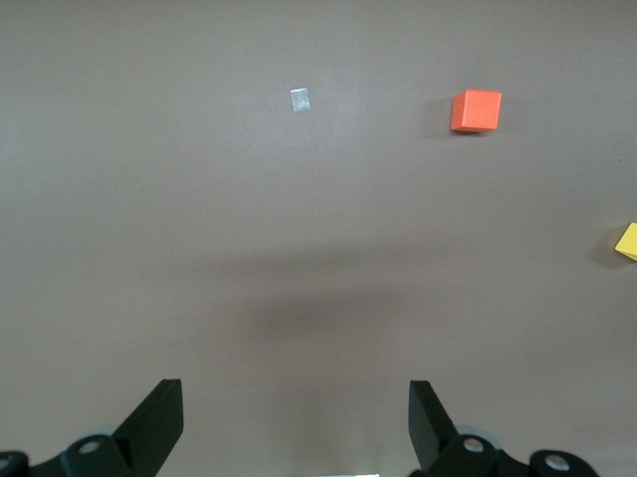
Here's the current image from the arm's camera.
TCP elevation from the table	44.1 cm.
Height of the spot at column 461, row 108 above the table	3.7 cm.
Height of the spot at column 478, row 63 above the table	0.0 cm.
